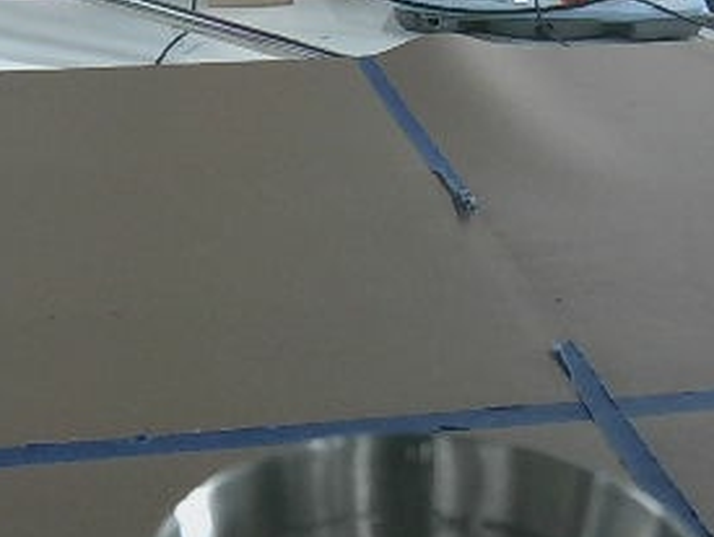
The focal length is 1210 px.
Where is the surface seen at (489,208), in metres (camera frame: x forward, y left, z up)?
(0.502, -0.055, 0.025)

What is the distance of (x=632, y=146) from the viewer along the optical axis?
0.57 m

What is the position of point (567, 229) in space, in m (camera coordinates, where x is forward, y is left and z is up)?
(0.482, -0.083, 0.015)

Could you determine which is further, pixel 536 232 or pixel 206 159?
pixel 206 159

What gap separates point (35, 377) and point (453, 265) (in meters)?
0.16

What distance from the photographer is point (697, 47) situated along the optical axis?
0.73 metres

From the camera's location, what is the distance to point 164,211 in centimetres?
49.7

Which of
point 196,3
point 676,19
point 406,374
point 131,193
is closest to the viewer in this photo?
point 406,374

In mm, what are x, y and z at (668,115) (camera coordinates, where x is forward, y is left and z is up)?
(614, -156, 77)

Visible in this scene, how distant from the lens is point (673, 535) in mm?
183

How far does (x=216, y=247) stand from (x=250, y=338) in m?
0.08

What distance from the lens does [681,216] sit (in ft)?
1.62

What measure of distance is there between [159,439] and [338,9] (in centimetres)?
99.8

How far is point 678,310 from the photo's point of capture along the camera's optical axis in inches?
16.50

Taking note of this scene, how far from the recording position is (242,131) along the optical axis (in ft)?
1.94

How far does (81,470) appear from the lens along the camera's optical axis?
32.8 cm

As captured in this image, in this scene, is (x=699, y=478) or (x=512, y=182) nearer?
(x=699, y=478)

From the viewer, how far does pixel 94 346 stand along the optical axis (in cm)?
39.3

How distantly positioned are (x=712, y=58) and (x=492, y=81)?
0.14m

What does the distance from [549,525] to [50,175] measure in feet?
1.26

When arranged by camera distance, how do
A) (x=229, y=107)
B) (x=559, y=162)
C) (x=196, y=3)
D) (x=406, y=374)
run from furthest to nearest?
(x=196, y=3) > (x=229, y=107) > (x=559, y=162) > (x=406, y=374)

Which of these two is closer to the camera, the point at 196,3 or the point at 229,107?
the point at 229,107

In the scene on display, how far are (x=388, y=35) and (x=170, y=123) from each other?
61.5 centimetres
